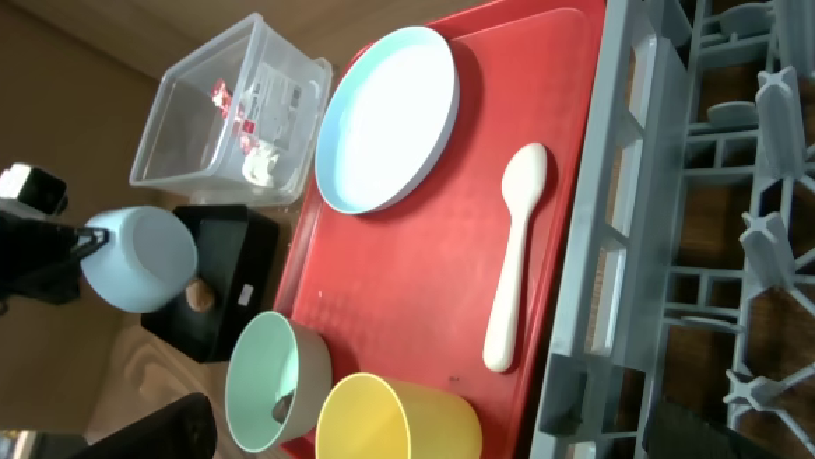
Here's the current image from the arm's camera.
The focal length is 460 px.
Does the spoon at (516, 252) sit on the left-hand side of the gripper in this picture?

No.

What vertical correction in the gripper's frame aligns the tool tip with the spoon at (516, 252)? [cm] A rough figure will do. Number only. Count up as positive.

-5

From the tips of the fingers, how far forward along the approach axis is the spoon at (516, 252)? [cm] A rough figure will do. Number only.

20

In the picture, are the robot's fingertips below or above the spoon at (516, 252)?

Below.

